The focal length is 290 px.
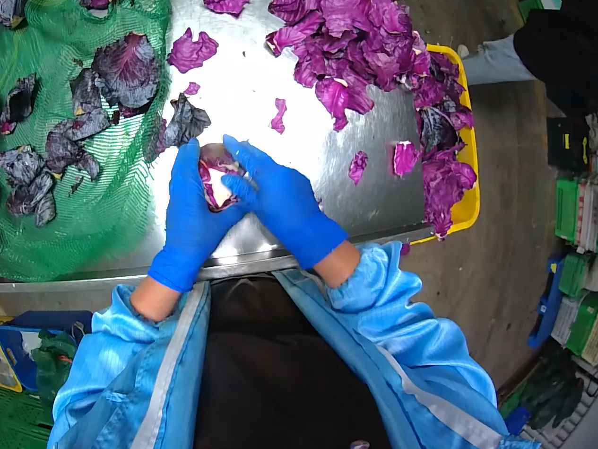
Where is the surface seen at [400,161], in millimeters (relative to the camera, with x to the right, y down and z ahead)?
(194, -113, 513)

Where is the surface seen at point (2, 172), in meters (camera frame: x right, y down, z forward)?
(-0.573, -0.092, 0.335)

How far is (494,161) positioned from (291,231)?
194.4 cm

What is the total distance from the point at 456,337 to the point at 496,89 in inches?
79.18

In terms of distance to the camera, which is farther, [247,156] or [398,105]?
[398,105]

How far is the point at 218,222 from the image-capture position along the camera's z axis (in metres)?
0.340

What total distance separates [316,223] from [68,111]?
457 mm

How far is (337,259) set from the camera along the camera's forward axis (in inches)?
12.62

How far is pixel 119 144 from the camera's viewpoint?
1.303 ft

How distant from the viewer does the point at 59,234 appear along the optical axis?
378 millimetres

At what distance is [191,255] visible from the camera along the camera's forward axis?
1.061 ft

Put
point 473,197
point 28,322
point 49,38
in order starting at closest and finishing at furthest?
point 49,38
point 473,197
point 28,322

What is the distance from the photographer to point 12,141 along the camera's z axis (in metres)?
0.338

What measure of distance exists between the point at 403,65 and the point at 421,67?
0.074m

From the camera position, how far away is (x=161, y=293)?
30.9 centimetres

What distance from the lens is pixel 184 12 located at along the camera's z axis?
38.3 centimetres

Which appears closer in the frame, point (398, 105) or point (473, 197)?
point (398, 105)

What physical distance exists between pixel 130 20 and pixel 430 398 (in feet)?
2.153

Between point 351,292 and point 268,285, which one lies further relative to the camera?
point 268,285

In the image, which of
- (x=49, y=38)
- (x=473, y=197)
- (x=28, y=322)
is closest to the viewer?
(x=49, y=38)

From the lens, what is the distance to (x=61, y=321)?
116.6 cm

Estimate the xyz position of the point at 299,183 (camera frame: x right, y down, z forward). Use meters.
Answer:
(0.002, -0.049, 0.346)

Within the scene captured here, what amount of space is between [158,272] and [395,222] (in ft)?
1.409
